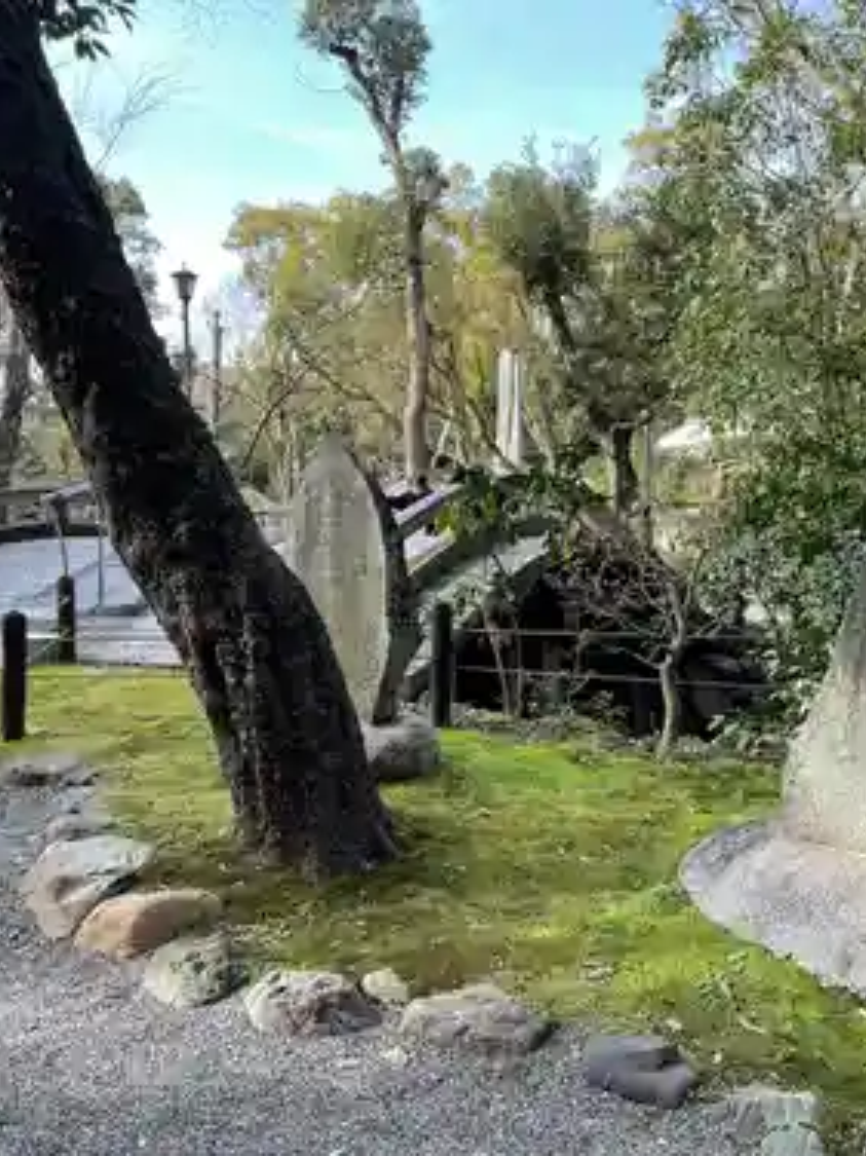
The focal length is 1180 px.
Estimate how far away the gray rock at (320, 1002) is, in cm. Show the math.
Edges: (242, 1002), (379, 1008)
True size ≈ 36.1 cm
Size in pixels = √((379 - 242)² + (1008 - 1002)²) = 137 px
Distance = focal length · true size / size in pixels = 1180 · 36.1 / 137 = 310.9 cm
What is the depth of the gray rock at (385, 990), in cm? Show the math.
Edges: (360, 986), (410, 987)
True size ≈ 13.6 cm
Size in pixels = √((410 - 360)² + (987 - 986)²) = 50 px
Distance = focal length · true size / size in pixels = 1180 · 13.6 / 50 = 321.0 cm
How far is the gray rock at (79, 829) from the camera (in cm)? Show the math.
Edges: (43, 836), (115, 824)
True size ≈ 30.7 cm
Size in pixels = √((115 - 43)² + (836 - 824)²) = 73 px
Distance = focal length · true size / size in pixels = 1180 · 30.7 / 73 = 496.2 cm
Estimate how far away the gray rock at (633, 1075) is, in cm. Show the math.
Edges: (580, 1057), (699, 1081)
True size ≈ 28.0 cm
Size in pixels = √((699 - 580)² + (1081 - 1057)²) = 121 px
Distance = focal length · true size / size in pixels = 1180 · 28.0 / 121 = 273.1 cm
